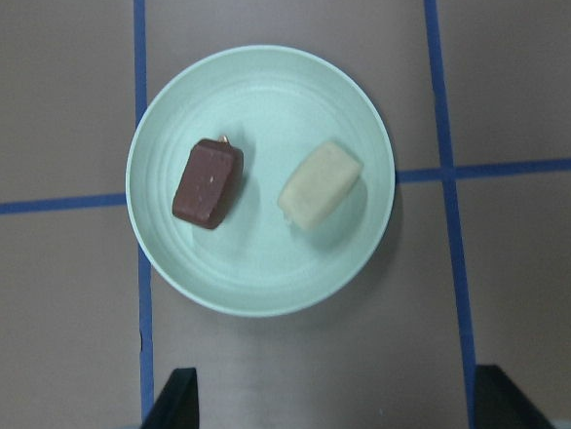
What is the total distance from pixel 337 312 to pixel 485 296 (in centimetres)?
11.0

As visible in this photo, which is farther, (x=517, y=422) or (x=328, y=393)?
(x=328, y=393)

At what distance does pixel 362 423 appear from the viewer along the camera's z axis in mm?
327

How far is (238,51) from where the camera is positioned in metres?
0.34

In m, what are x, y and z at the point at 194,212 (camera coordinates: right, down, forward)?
(-0.063, -0.002, 0.314)

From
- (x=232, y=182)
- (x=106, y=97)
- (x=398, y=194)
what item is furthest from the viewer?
(x=106, y=97)

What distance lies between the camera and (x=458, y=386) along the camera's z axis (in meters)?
0.32

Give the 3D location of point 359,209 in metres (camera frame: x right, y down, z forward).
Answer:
(0.055, -0.004, 0.335)

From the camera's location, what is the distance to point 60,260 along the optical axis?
366 mm

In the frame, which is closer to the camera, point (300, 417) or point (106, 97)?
point (300, 417)

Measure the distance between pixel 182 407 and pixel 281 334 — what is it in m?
0.22

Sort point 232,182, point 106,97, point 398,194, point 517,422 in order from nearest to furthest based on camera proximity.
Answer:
point 517,422, point 232,182, point 398,194, point 106,97

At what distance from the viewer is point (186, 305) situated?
0.35 m

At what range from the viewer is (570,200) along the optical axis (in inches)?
12.94

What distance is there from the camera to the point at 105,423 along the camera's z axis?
13.68 inches

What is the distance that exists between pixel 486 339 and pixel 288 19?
0.29 meters

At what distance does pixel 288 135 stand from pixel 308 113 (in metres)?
0.02

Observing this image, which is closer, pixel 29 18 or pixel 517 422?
pixel 517 422

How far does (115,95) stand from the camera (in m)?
0.38

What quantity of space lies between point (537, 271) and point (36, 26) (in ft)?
1.49

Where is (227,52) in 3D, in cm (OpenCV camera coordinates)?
(-4.4, -12.3, 34.2)

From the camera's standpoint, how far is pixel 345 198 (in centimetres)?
34.2

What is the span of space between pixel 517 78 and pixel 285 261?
228mm
